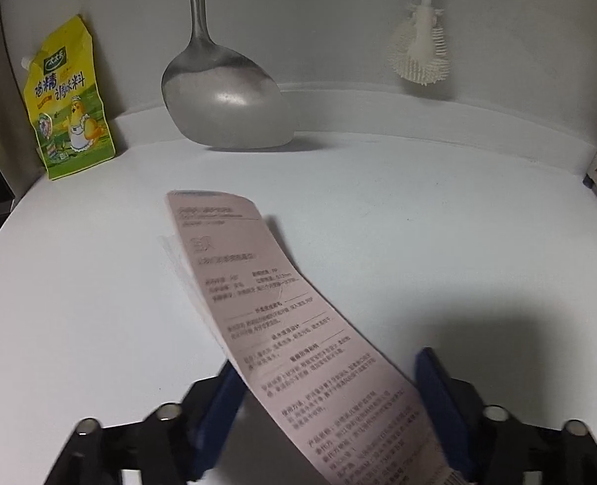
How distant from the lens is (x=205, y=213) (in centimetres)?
13.3

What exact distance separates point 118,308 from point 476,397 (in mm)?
176

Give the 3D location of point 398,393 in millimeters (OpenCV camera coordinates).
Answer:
(38, 58, 101)

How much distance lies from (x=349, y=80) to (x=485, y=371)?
0.725 ft

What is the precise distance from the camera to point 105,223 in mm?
202

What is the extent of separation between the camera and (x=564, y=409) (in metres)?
0.083

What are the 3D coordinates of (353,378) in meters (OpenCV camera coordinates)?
(0.020, 0.052, 0.105)

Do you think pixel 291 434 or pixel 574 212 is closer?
pixel 291 434

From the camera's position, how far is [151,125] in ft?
0.859

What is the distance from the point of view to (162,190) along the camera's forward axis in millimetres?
218

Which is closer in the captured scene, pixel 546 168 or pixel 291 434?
pixel 291 434

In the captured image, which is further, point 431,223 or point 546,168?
point 546,168

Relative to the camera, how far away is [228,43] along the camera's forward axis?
0.664 feet

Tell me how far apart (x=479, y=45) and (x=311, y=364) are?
24.5cm

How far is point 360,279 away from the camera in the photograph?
5.75 inches

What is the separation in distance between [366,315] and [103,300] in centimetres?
15.1

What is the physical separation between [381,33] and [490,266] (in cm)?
18.1

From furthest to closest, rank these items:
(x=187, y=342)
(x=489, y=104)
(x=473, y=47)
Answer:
(x=489, y=104) > (x=473, y=47) > (x=187, y=342)

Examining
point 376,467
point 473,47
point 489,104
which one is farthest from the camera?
point 489,104

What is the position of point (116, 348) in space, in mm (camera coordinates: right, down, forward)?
(-98, 52, 132)

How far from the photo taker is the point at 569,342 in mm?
105

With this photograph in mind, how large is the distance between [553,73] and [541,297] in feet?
0.633

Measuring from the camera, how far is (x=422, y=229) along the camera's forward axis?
16.5 cm
